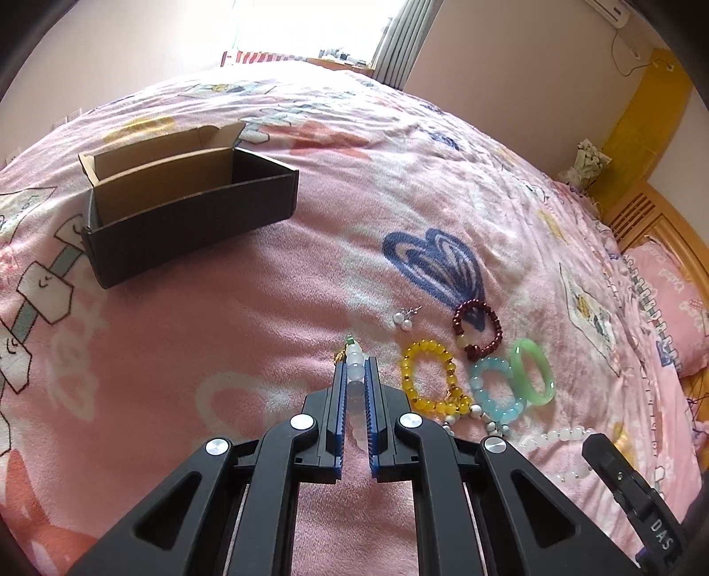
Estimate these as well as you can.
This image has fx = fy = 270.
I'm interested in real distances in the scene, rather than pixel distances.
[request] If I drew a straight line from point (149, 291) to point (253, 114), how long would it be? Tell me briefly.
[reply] The distance from point (149, 291) to point (253, 114) is 35.9 centimetres.
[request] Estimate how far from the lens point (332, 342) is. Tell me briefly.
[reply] Point (332, 342) has a depth from the camera of 18.1 centimetres.
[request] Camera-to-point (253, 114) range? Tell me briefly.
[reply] The distance from the camera to point (253, 114) is 34.0 centimetres.
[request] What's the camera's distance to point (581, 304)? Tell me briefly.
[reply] The scene depth at point (581, 304) is 34.9 centimetres.
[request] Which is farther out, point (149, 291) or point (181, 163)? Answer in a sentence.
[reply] Seen from the camera, of point (149, 291) and point (181, 163) the further one is point (181, 163).
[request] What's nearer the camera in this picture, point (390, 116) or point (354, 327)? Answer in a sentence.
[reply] Of point (354, 327) and point (390, 116), the one nearer the lens is point (354, 327).
